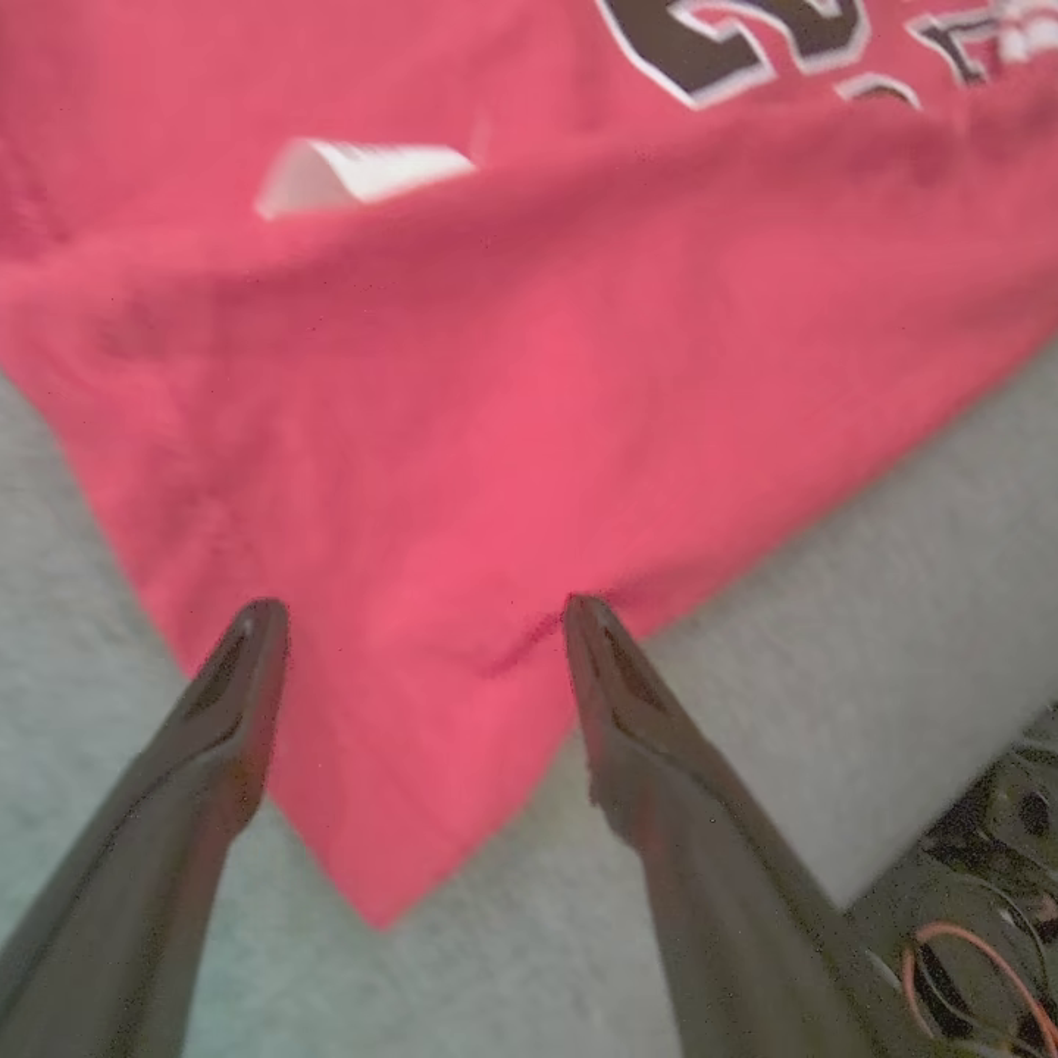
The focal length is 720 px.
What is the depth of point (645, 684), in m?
0.09
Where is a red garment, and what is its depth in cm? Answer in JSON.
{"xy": [472, 398], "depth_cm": 13.4}
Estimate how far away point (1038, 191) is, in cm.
19.5
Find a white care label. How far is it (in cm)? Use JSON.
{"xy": [328, 174], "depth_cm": 12.0}
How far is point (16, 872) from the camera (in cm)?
10.1
